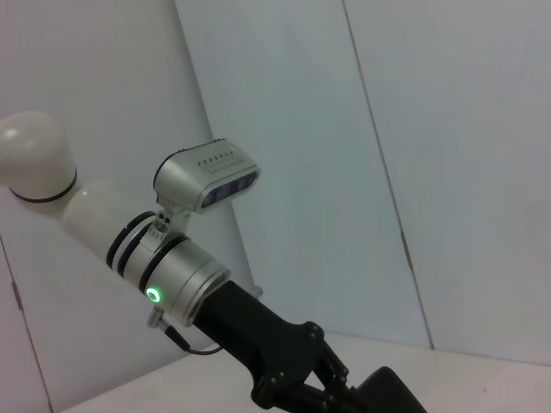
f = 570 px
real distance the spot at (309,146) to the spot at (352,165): 9.3 cm
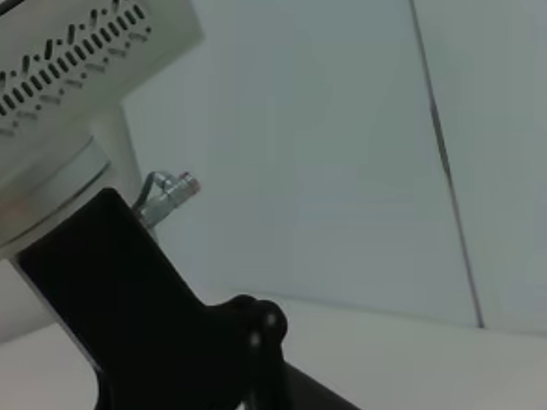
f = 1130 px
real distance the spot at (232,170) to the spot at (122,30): 55.8 cm
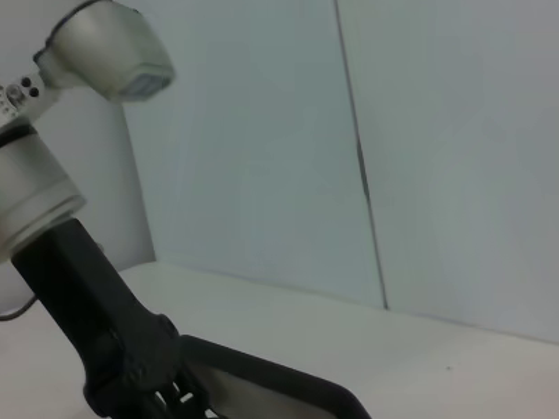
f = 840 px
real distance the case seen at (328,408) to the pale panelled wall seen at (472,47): 30.0 cm
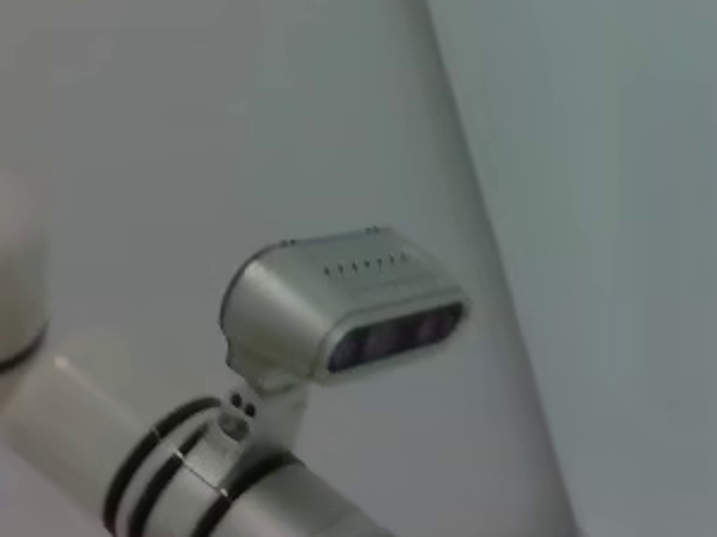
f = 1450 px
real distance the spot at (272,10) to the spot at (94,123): 15.5 cm
